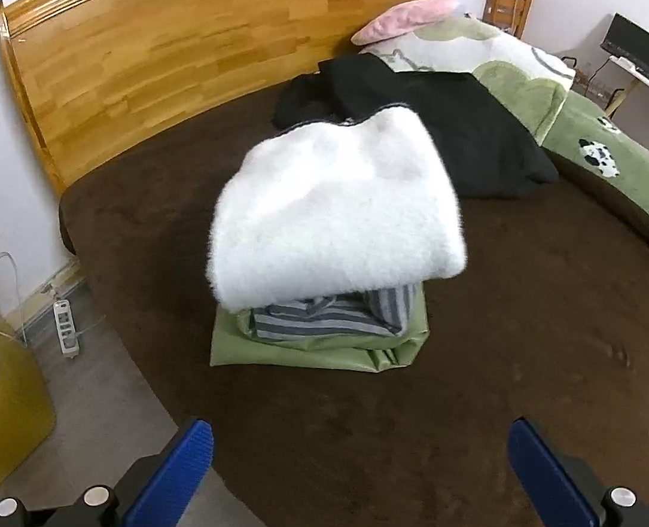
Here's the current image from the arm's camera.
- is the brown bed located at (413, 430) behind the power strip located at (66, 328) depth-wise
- nope
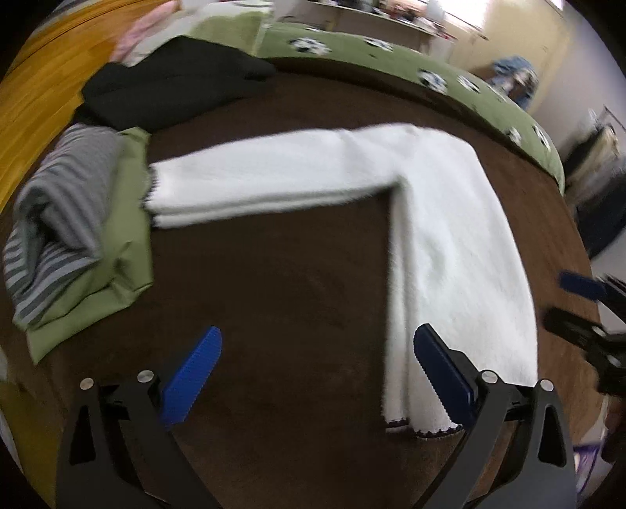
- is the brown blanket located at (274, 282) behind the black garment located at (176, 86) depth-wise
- nope
